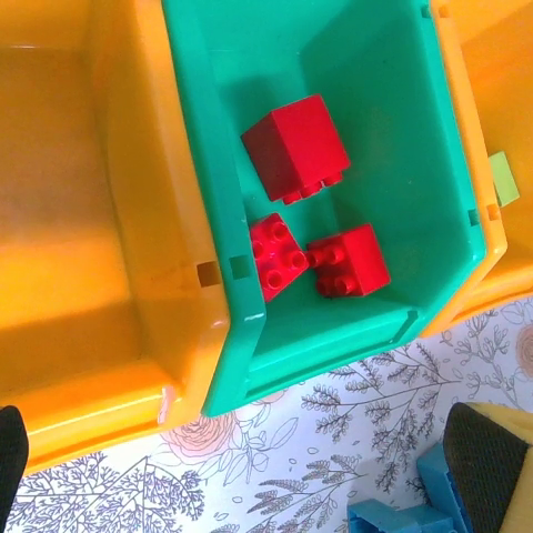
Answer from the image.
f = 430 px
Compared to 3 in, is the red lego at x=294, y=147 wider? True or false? False.
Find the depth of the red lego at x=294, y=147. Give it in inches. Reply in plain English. Measured from the camera, the red lego at x=294, y=147 is 7.9 in away.
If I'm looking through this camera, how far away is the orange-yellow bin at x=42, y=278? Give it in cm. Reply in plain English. In camera coordinates, the orange-yellow bin at x=42, y=278 has a depth of 18.2 cm.
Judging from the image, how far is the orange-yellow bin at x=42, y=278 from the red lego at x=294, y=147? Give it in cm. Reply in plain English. Measured in 3D, the distance from the orange-yellow bin at x=42, y=278 to the red lego at x=294, y=147 is 12.6 cm.
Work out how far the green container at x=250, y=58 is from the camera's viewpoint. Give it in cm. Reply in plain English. From the viewpoint of this photo, the green container at x=250, y=58 is 23.1 cm away.
